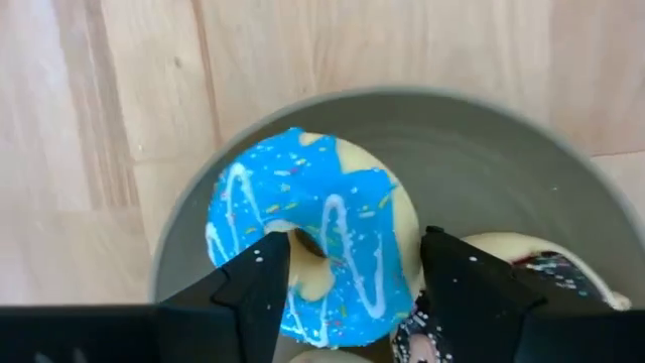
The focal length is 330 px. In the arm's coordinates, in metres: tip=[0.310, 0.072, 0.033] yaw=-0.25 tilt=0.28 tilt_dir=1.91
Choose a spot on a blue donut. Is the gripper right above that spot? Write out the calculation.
Blue donut: at (285, 183)
Going straight down, the gripper lands at: (355, 237)
Gap right in the image: about -0.022 m
Gap up in the image: about 0.018 m
Image right, in the arm's axes = (cos(yaw), sin(yaw)) = (cos(-0.25), sin(-0.25)) = (0.969, -0.247)
Image up, in the arm's axes = (-sin(yaw), cos(yaw)) = (0.247, 0.969)
Move = gap right * image right + gap up * image up = -0.022 * (0.969, -0.247) + 0.018 * (0.247, 0.969) = (-0.017, 0.023) m
New position = tip + move = (0.310, 0.072) + (-0.017, 0.023) = (0.293, 0.095) m
Distance to move = sqrt((-0.017)^2 + 0.023^2) = 0.029 m
Lined up (within 0.02 m)? 0.029 >= 0.02, so no
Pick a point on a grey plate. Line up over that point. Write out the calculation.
Grey plate: at (494, 176)
Going straight down, the gripper lands at: (355, 237)
Gap right in the image: about 0.052 m
Gap up in the image: about 0.017 m
Image right, in the arm's axes = (cos(yaw), sin(yaw)) = (cos(-0.25), sin(-0.25)) = (0.969, -0.247)
Image up, in the arm's axes = (-sin(yaw), cos(yaw)) = (0.247, 0.969)
Move = gap right * image right + gap up * image up = 0.052 * (0.969, -0.247) + 0.017 * (0.247, 0.969) = (0.055, 0.004) m
New position = tip + move = (0.310, 0.072) + (0.055, 0.004) = (0.365, 0.076) m
Distance to move = sqrt(0.055^2 + 0.004^2) = 0.055 m
Already lined up (within 0.02 m)? 0.055 >= 0.02, so no
